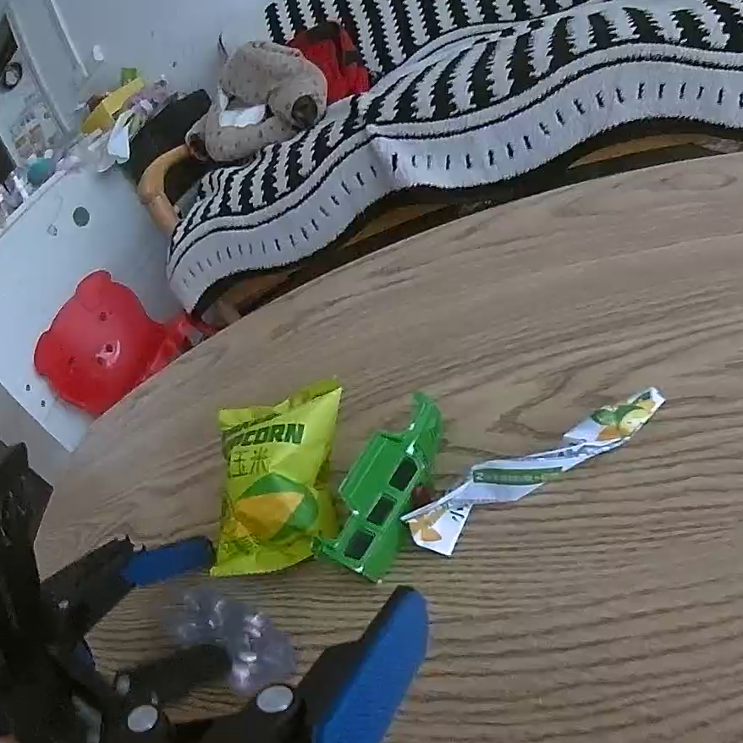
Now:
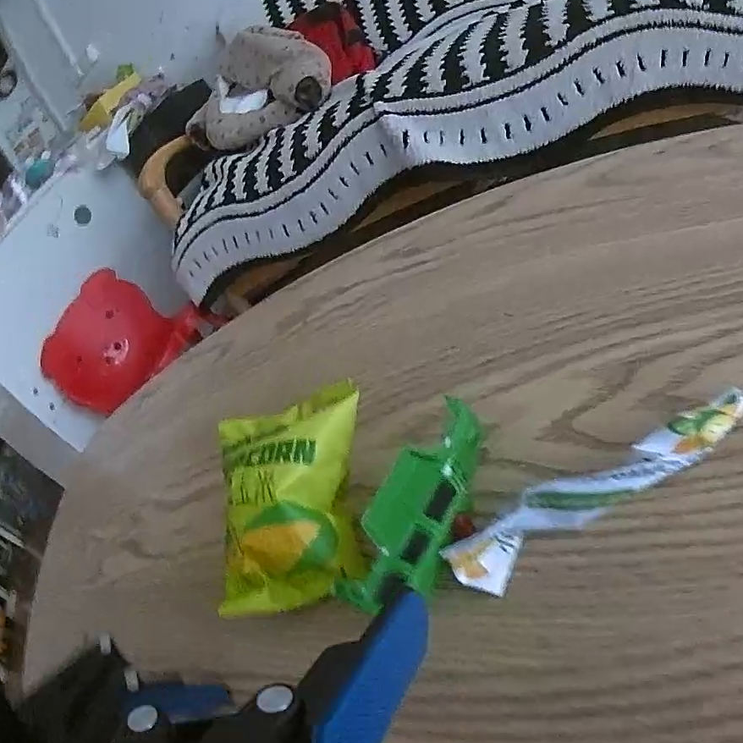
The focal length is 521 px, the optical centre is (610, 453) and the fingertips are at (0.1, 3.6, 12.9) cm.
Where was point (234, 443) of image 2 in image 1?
[233, 428]
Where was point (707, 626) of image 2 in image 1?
[619, 581]
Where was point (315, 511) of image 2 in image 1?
[300, 485]
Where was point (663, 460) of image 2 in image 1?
[587, 445]
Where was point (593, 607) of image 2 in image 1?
[525, 565]
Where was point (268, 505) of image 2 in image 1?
[261, 476]
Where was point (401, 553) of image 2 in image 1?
[369, 516]
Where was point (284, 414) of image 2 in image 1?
[277, 405]
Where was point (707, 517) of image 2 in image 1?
[622, 492]
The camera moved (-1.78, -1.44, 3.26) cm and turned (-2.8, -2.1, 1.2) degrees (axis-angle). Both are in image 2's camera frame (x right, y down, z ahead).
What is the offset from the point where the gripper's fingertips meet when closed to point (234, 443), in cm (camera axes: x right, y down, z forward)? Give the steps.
Same point in image 1: (233, 428)
Lens distortion: too large to triangulate
Depth by eye ≈ 17.0 cm
Right of the camera ≈ -15.2 cm
Down from the camera ≈ -0.4 cm
From the fingertips = (right, down, depth) − fingertips = (-15.2, -0.4, 17.0) − (0.1, 3.6, 12.9) = (-15.3, -4.0, 4.1) cm
Between the fingers? no
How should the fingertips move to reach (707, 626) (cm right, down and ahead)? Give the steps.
Same point in image 1: (619, 581)
Lens distortion: too large to triangulate
Depth by eye ≈ 13.8 cm
Right of the camera ≈ 2.7 cm
Down from the camera ≈ 4.8 cm
From the fingertips = (right, down, depth) − fingertips = (2.7, 4.8, 13.8) − (0.1, 3.6, 12.9) = (2.6, 1.2, 0.9) cm
Between the fingers? maybe
